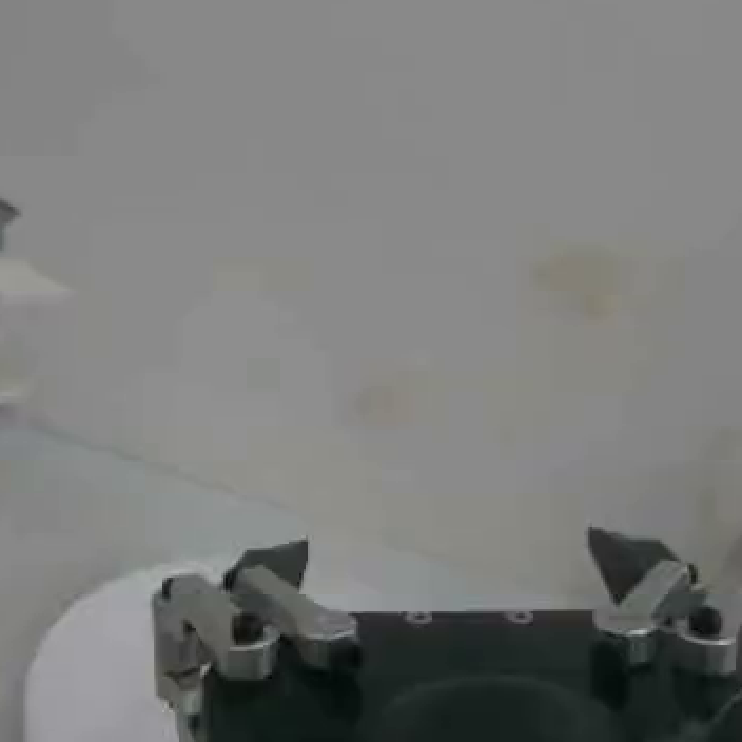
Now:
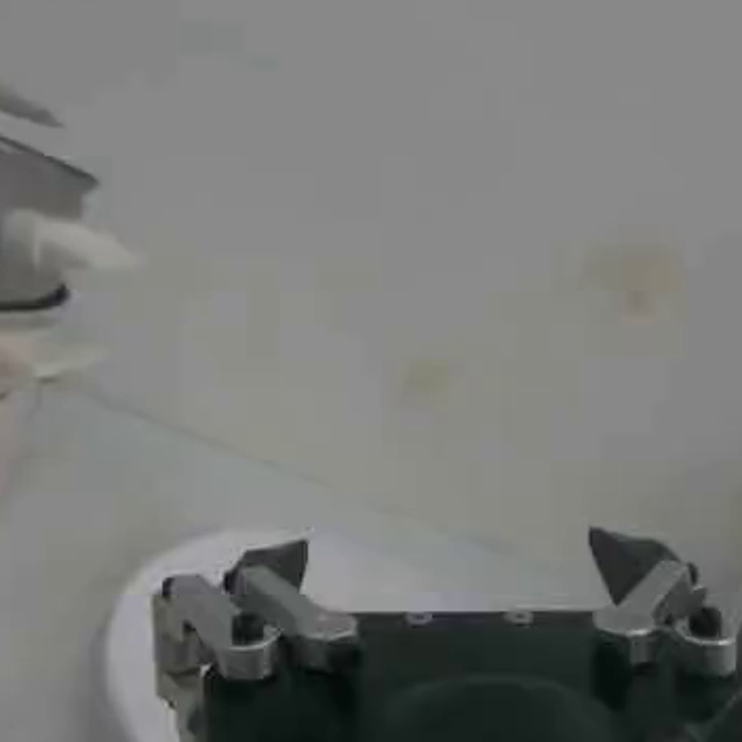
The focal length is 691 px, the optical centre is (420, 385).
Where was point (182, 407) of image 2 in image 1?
[132, 435]
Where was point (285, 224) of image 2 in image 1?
[230, 247]
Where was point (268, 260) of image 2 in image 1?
[214, 283]
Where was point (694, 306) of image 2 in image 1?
[642, 314]
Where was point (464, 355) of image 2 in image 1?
[416, 371]
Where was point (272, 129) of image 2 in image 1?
[213, 153]
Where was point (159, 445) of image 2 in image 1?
[108, 475]
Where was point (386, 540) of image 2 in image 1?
[342, 561]
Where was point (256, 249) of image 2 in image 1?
[201, 273]
